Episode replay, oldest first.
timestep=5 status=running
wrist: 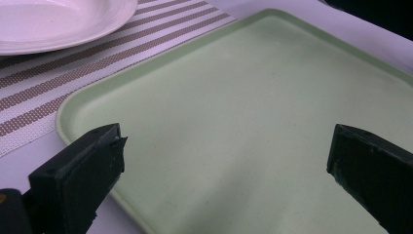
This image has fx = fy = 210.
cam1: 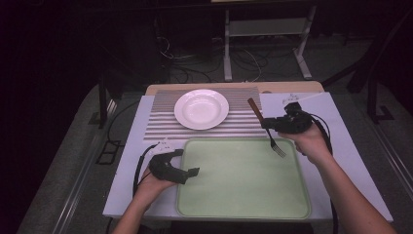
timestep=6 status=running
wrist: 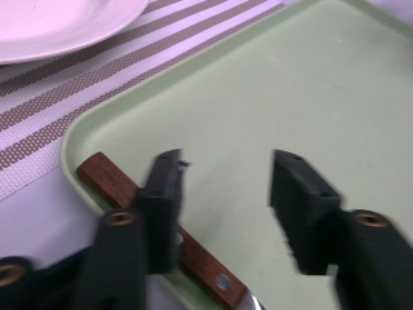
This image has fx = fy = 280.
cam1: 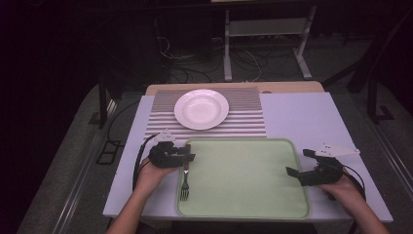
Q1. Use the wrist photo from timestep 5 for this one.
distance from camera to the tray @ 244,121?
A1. 0.195 m

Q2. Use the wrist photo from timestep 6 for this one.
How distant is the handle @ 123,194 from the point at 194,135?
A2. 0.063 m

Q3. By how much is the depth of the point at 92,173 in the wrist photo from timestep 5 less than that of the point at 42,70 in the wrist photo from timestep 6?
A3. 0.119 m

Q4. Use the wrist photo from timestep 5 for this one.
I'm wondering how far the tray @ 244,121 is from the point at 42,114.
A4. 0.163 m

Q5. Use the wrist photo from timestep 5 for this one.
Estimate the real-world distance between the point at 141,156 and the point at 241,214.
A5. 0.080 m

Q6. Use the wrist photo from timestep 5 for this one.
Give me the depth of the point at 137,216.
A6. 0.117 m

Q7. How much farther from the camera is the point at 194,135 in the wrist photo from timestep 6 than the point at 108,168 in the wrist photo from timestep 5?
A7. 0.105 m

